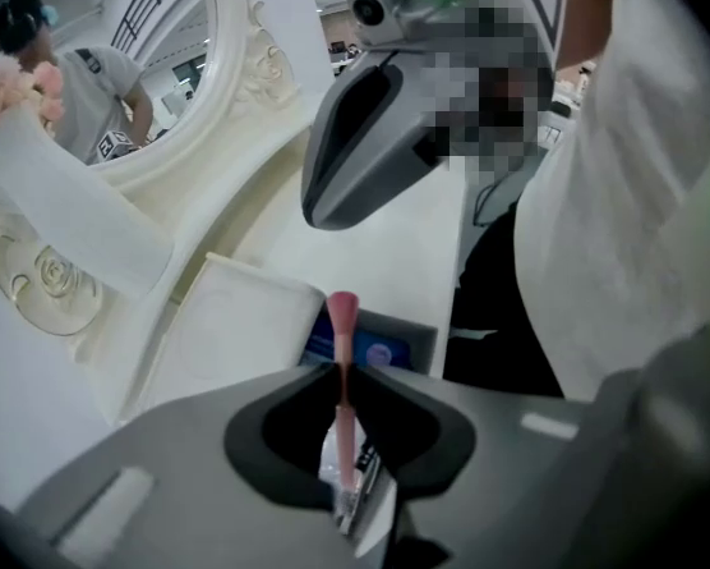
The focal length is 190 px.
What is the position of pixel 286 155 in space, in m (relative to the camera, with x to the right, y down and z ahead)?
(-0.157, -0.301, 0.376)

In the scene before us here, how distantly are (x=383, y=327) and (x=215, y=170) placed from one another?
0.357 m

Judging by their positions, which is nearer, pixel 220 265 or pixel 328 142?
pixel 328 142

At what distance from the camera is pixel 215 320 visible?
0.480 feet

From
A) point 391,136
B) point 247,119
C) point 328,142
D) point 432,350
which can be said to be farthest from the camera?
point 247,119

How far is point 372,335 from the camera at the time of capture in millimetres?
193

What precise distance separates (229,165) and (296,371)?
330 mm

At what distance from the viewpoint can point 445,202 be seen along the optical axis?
26.1 centimetres

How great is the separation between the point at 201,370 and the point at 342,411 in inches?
4.93

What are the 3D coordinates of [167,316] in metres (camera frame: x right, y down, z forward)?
(-0.209, 0.041, 0.162)

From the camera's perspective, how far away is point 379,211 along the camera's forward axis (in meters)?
0.271

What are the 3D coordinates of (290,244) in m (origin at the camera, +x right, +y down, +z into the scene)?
(-0.094, -0.057, 0.267)

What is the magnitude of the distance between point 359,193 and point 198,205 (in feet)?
0.864

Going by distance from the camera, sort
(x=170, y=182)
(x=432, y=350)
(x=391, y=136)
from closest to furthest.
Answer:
(x=391, y=136) < (x=432, y=350) < (x=170, y=182)

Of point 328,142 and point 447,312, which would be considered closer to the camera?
point 328,142

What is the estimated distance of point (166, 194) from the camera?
0.199 m

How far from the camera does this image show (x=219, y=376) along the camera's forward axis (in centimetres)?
12.8

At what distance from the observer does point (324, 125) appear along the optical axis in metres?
0.086

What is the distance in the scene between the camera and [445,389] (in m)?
0.071

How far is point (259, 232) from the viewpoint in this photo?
287 millimetres

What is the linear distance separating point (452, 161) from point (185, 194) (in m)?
0.466

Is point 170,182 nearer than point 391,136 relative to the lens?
No

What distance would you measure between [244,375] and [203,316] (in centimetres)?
7.1
